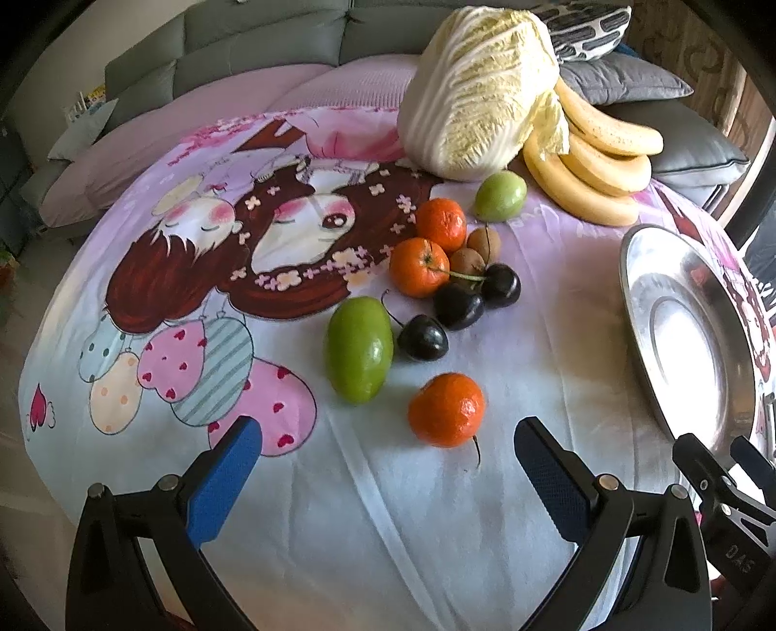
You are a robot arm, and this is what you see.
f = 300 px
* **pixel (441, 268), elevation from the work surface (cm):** 1.6
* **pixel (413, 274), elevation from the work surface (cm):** 1.6
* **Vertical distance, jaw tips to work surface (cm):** 2.1
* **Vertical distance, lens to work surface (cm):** 15.3
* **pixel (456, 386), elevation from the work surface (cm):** 2.5
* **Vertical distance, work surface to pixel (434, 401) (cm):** 2.5
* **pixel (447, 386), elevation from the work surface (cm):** 2.5
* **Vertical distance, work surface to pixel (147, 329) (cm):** 0.0
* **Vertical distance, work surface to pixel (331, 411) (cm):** 0.0
